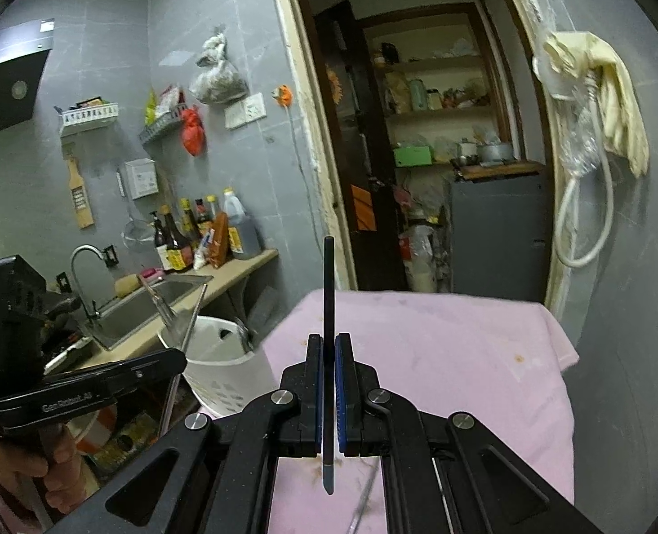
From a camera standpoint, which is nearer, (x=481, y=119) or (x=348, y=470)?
(x=348, y=470)

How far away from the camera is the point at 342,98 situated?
1.39m

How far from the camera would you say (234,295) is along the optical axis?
980 mm

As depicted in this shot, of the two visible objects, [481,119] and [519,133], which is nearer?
[519,133]

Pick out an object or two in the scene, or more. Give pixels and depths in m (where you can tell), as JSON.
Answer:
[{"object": "range hood", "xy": [2, 86]}, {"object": "dark chopstick", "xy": [328, 351], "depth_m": 0.118}, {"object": "curved faucet", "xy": [74, 263]}, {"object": "cluttered pantry", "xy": [438, 116], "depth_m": 1.642}, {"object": "steel sink", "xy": [150, 304]}, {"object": "counter", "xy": [236, 267], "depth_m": 0.875}]

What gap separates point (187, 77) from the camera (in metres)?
0.81

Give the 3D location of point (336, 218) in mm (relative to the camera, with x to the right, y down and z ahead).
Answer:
(23, -149, 841)

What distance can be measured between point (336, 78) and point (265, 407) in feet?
5.62

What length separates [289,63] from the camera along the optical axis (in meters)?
0.67

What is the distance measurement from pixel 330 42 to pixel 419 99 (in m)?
0.72

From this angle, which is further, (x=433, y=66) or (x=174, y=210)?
(x=433, y=66)

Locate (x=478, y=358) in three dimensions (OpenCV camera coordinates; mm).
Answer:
(207, 125, 327)

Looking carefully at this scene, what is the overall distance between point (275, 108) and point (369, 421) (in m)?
0.88

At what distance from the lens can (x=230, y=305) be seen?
101.0 centimetres

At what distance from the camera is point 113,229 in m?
0.84

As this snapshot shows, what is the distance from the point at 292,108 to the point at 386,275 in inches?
47.71

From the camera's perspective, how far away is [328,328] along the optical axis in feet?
0.41

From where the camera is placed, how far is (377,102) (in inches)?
56.73
